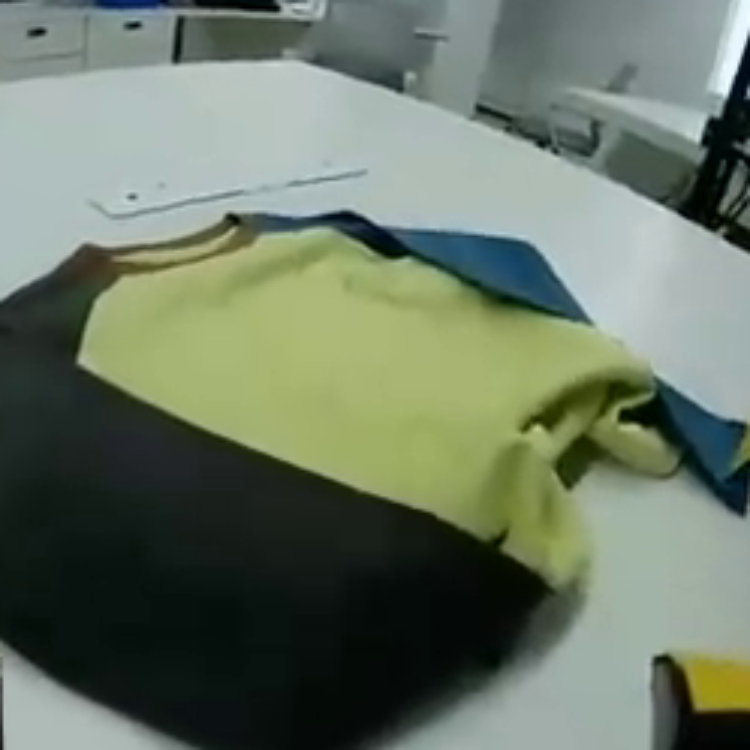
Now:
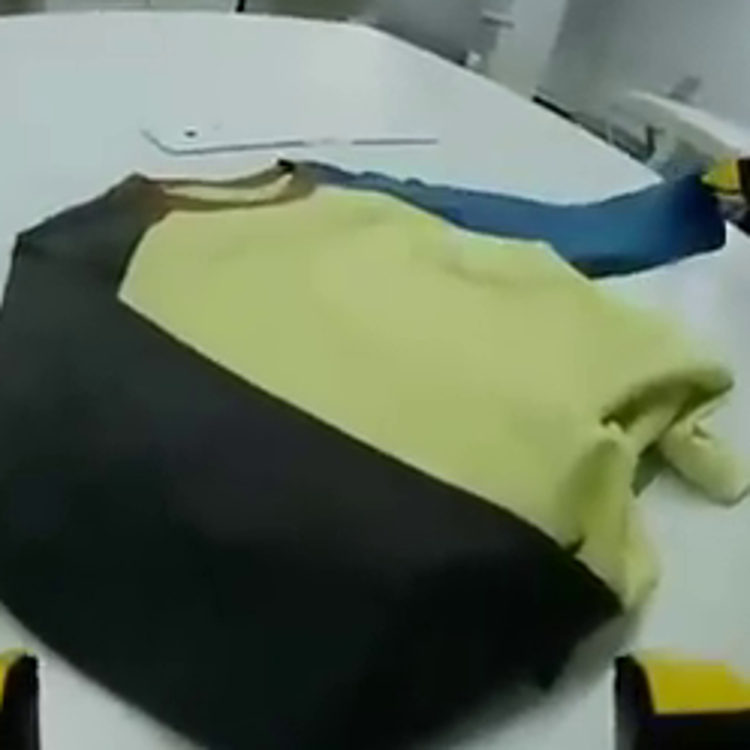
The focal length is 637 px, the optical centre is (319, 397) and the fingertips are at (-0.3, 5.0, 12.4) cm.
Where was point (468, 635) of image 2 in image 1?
[408, 627]
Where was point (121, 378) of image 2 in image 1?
[86, 435]
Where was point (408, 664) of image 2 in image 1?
[357, 656]
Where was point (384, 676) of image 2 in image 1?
[336, 669]
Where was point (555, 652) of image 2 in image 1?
[499, 635]
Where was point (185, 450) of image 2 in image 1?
[149, 493]
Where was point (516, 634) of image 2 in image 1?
[459, 622]
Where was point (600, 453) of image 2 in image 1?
[514, 454]
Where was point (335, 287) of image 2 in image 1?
[274, 329]
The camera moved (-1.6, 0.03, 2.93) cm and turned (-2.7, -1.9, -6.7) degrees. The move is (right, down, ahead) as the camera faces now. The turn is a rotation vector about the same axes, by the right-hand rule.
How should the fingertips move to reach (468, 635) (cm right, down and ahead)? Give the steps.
Same point in image 1: (408, 627)
Lens distortion: too large to triangulate
Depth ≈ 16.9 cm
Right of the camera ≈ 4.2 cm
Down from the camera ≈ 6.8 cm
Offset = (right, down, depth) - fingertips = (4.2, 6.8, 16.9) - (-0.3, 5.0, 12.4) = (4.5, 1.8, 4.5) cm
Between the fingers? no
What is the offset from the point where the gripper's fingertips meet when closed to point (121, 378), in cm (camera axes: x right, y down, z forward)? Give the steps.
Same point in image 1: (86, 435)
Lens distortion: too large to triangulate
Depth ≈ 23.6 cm
Right of the camera ≈ -7.6 cm
Down from the camera ≈ -0.8 cm
Offset = (right, down, depth) - fingertips = (-7.6, -0.8, 23.6) - (-0.3, 5.0, 12.4) = (-7.3, -5.8, 11.2) cm
Between the fingers? no
